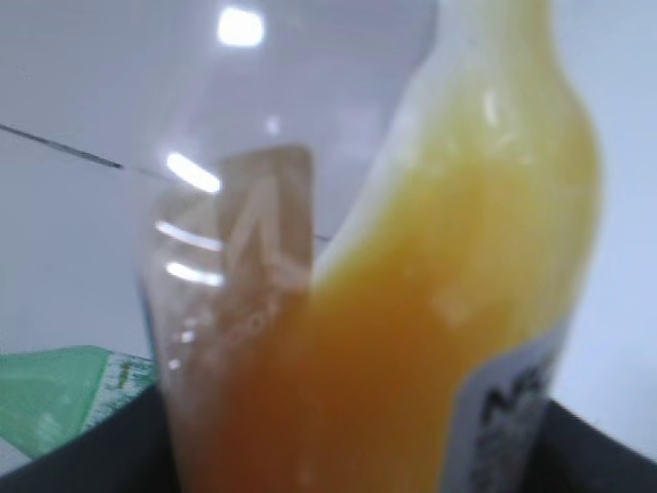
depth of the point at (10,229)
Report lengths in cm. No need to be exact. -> Approximately 33 centimetres.
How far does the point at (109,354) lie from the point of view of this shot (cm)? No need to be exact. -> Approximately 27 centimetres.
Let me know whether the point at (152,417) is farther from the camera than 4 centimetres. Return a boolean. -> True
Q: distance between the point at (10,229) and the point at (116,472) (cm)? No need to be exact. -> Approximately 33 centimetres.
